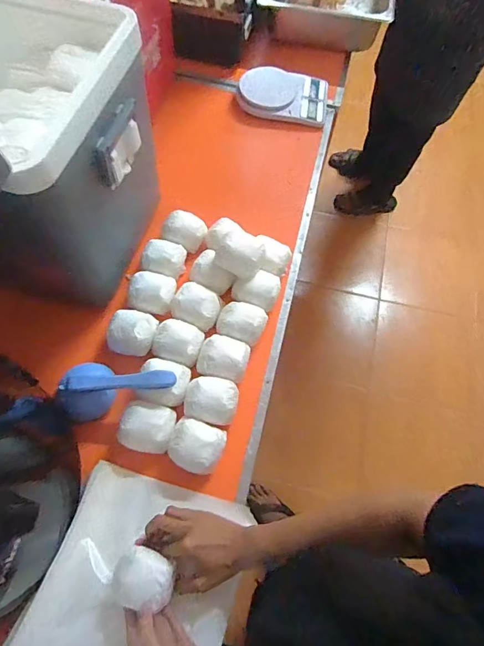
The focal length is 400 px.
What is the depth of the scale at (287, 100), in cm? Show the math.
Endpoints: (237, 87), (327, 102)
Actual size ≈ 22.3 cm
Size in the image = sqrt((327 - 237)^2 + (102 - 87)^2) = 91 px
Depth = focal length * actual size / size in the image = 400 * 22.3 / 91 = 98.0 cm
